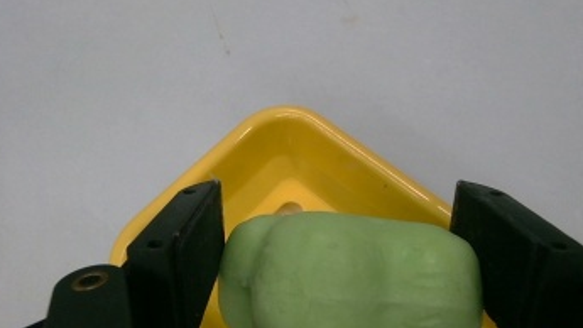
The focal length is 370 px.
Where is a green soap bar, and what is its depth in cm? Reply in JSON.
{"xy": [305, 300], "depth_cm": 6.9}
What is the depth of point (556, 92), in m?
0.175
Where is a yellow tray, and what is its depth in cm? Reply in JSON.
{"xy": [286, 163], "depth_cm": 15.1}
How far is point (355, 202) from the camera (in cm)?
14.2
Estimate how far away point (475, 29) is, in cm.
19.7
